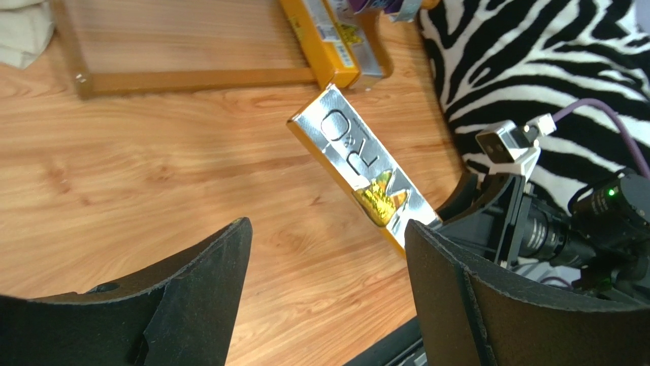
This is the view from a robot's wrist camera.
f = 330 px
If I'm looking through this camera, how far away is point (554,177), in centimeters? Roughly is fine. 55 centimeters
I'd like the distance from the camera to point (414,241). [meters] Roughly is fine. 0.13 meters
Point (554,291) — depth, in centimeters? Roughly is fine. 8 centimeters
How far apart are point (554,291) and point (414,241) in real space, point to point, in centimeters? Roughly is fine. 6 centimeters
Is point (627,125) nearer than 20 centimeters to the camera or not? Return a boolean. false
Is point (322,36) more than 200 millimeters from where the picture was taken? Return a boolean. true
